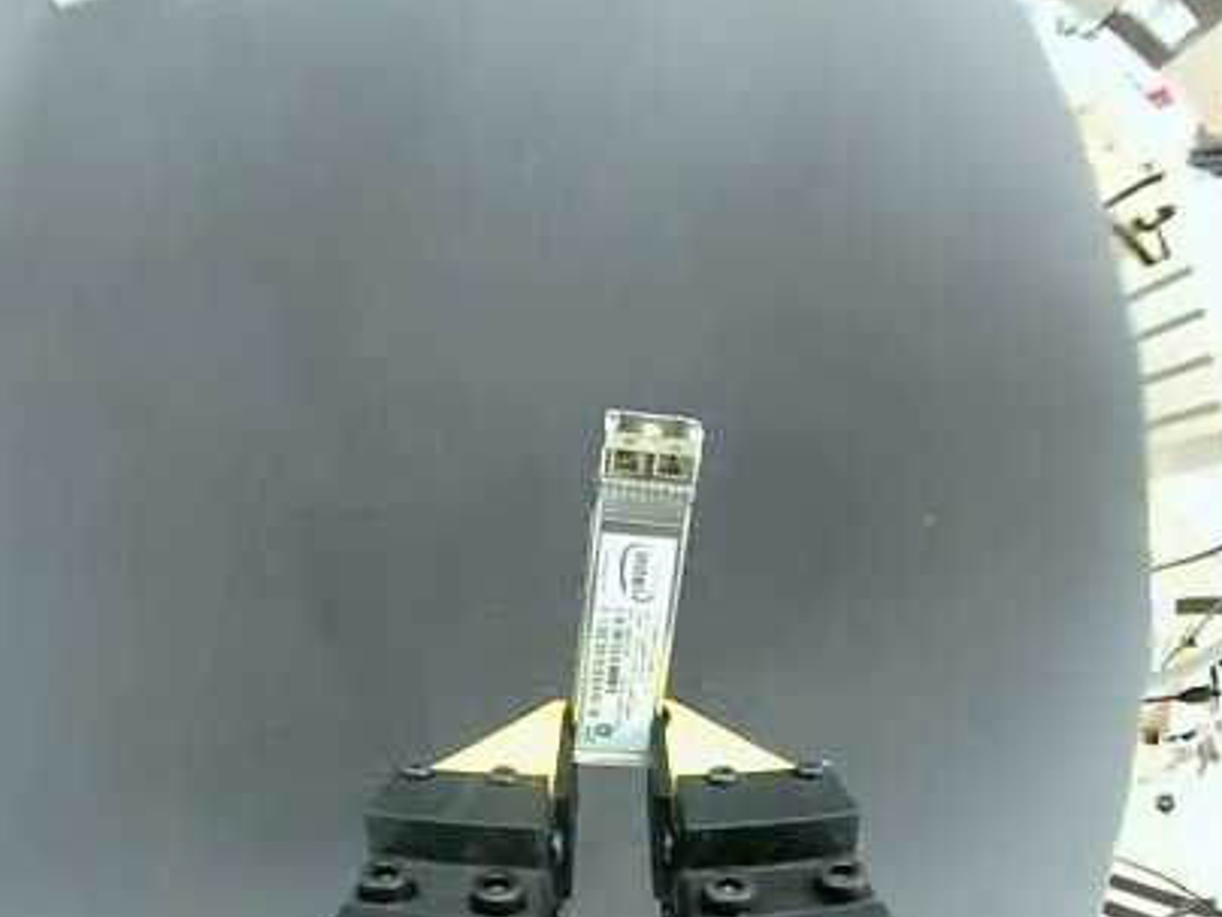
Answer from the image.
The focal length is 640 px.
Can I get the width of the slim metallic optical module near <651, 452>, in cm? Leave out the unit.
1.3
Camera-to-slim metallic optical module near <651, 452> range, in cm? Leave out the unit.
9.1
